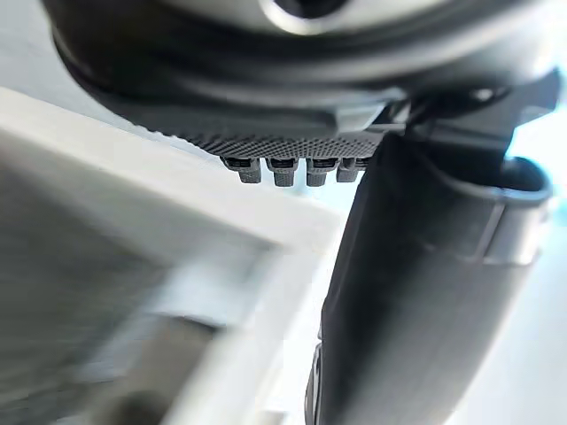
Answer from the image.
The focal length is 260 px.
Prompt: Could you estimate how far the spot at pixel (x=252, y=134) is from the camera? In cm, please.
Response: Depth: 6.2 cm.

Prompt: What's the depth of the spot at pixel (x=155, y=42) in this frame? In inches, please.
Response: About 1.6 in from the camera.

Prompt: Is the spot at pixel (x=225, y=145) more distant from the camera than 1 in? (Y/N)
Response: Y

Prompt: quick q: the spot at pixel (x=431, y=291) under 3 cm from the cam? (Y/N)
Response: N

